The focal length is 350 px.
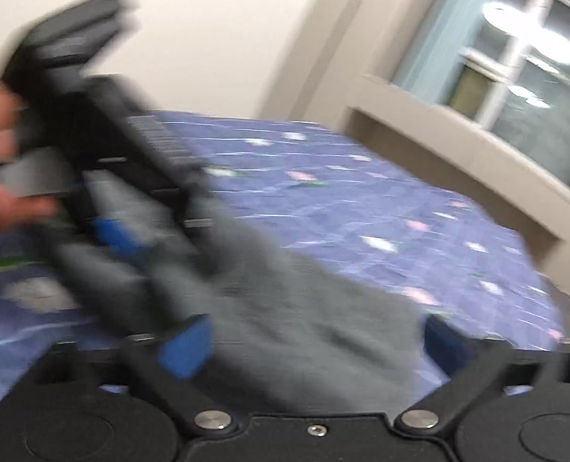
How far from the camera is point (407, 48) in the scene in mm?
2013

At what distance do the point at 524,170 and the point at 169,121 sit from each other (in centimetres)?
164.4

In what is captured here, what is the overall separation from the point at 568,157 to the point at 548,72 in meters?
0.655

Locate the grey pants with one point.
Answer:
(313, 323)

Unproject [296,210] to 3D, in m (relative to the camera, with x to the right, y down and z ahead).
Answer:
(0.018, -0.032, 0.548)

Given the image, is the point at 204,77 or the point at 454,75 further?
the point at 454,75

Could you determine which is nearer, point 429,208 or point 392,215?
point 392,215

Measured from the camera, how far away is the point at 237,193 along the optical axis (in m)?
0.500

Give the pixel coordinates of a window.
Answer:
[545,78]

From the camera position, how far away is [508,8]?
70.52 inches

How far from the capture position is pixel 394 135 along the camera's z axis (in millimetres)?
1950

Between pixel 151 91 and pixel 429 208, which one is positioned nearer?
pixel 429 208

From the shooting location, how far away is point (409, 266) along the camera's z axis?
1.701ft

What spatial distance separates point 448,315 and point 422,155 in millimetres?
1646

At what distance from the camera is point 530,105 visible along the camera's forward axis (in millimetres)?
1973

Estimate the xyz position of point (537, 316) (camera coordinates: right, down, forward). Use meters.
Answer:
(0.484, 0.169, 0.542)

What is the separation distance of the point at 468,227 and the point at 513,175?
865 millimetres

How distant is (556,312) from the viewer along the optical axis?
600mm

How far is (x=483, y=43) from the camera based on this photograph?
195.8 cm
